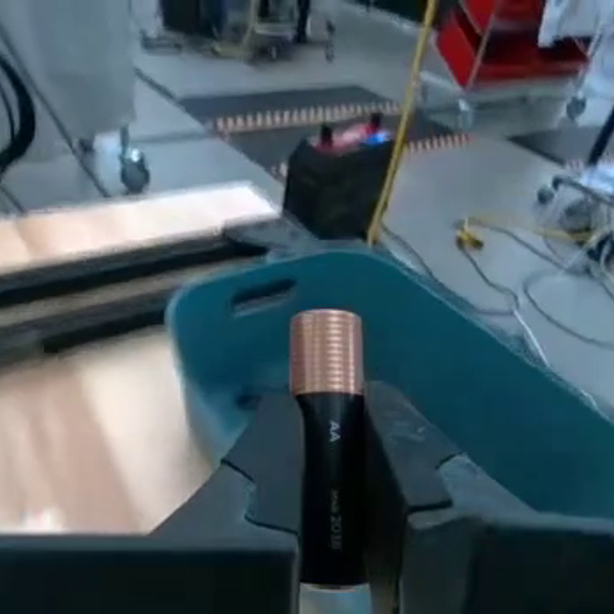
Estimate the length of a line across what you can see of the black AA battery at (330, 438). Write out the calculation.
True span ≈ 4.6 cm
Endpoints: (325, 309), (337, 586)
Apparent span = √((337 − 325)² + (586 − 309)²) = 277 px
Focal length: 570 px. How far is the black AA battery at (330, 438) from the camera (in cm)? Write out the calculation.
Distance from the camera = focal length × true span / apparent span = 570 × 4.6 / 277 = 9.5 cm
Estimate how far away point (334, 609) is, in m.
0.22
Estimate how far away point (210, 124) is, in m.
2.98
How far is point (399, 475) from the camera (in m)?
0.07
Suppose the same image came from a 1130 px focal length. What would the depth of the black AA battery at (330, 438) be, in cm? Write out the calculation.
Distance from the camera = focal length × true span / apparent span = 1130 × 4.6 / 277 = 18.8 cm
